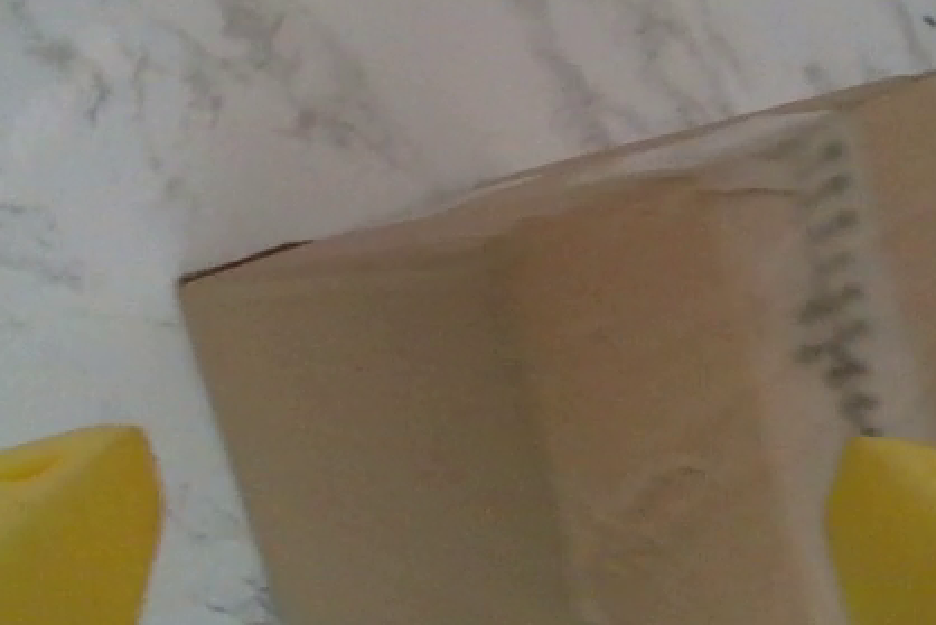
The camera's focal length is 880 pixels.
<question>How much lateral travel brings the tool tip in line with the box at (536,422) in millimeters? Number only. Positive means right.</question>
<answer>+7</answer>
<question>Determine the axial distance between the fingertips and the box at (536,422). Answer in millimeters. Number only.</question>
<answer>25</answer>
